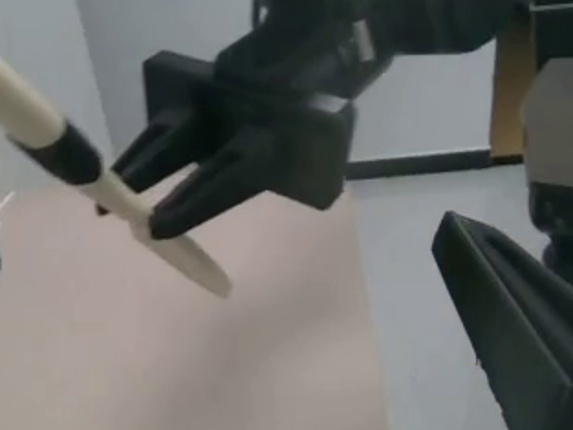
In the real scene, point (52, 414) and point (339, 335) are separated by 12.2 inches, point to point.
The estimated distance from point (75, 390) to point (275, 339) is 8.6 inches.
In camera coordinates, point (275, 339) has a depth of 25.3 inches.
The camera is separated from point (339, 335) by 25.6 inches.
